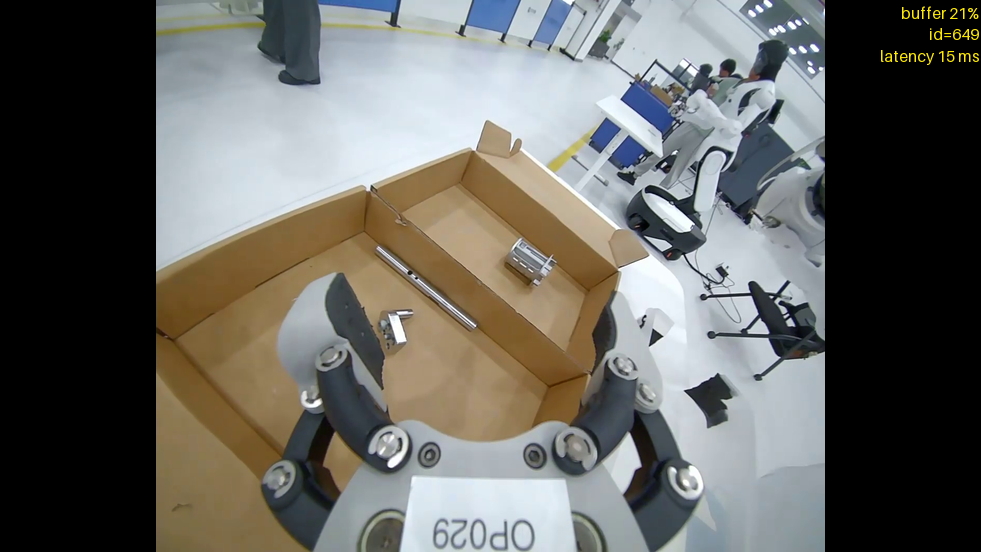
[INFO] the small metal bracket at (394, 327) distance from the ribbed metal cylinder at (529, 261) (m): 0.21
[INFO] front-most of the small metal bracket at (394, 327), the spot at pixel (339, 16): small metal bracket at (394, 327)
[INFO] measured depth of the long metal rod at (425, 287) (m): 0.29
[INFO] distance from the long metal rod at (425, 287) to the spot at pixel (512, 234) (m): 0.21
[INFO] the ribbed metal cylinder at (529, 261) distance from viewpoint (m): 0.36
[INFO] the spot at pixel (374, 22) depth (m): 2.41
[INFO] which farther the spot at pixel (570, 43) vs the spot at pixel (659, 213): spot at pixel (570, 43)
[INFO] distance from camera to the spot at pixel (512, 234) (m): 0.44
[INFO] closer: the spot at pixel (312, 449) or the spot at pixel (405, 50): spot at pixel (312, 449)
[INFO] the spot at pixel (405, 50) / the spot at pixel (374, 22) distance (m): 0.61
